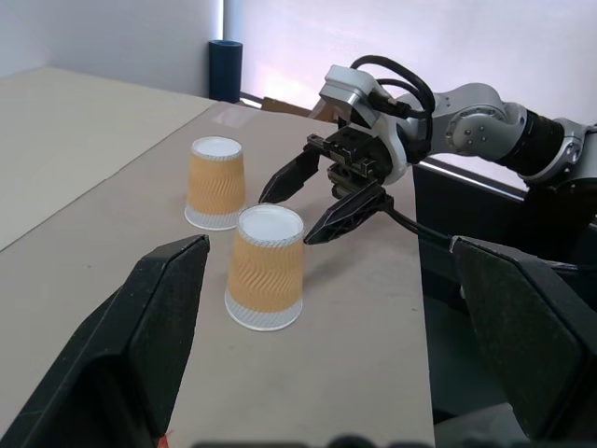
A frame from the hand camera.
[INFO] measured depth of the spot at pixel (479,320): 8.8 centimeters
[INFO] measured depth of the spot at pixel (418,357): 29.9 centimeters
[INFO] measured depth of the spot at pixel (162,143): 55.9 centimeters
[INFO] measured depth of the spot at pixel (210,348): 28.0 centimeters
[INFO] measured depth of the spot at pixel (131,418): 6.4 centimeters
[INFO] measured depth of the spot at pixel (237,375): 26.5 centimeters
